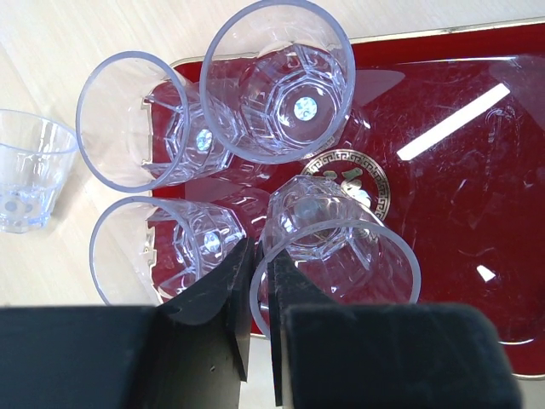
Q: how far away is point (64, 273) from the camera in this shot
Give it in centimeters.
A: 27.1 cm
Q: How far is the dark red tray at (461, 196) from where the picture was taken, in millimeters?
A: 177 mm
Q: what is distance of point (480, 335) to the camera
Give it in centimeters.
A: 3.2 cm
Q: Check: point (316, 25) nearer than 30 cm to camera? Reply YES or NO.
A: YES
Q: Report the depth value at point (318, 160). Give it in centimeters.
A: 19.8 cm
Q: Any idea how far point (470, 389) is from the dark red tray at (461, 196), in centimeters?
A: 17.1 cm
